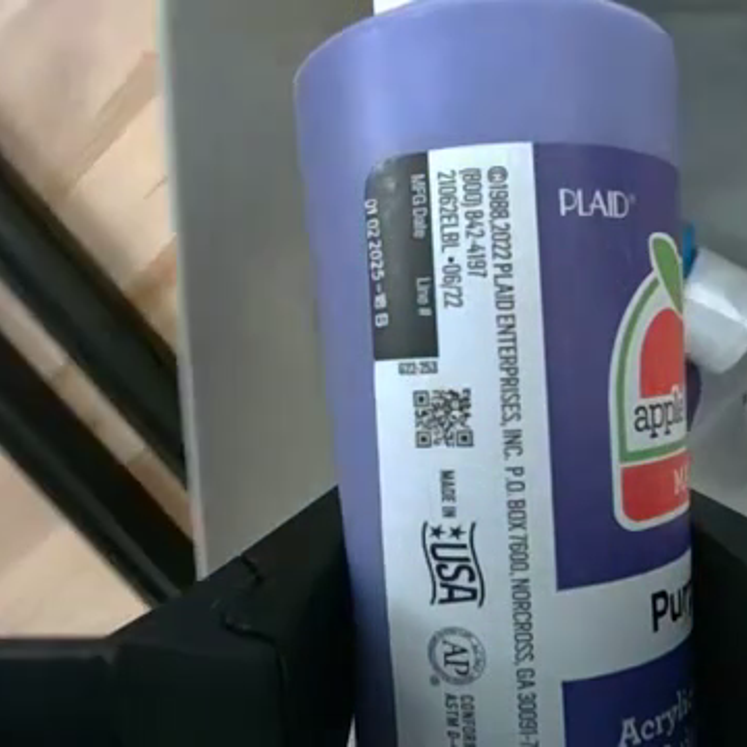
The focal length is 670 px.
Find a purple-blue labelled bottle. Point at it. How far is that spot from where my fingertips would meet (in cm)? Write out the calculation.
Where the fingertips would meet: at (510, 498), depth ≈ 11.0 cm
Purple-blue labelled bottle: at (486, 106), depth ≈ 6.3 cm
Forward = object depth − fingertip depth = 6.3 − 11.0 = -4.7 cm
Right of the fingertips ≈ -0.6 cm
Down from the fingertips ≈ -4.5 cm
Straight-line distance = √(forward² + right² + down²) = √((-4.7)² + (-0.6)² + (-4.5)²) = 6.5 cm
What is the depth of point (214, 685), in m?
0.046
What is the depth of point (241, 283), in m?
0.142
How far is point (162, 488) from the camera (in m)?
0.260
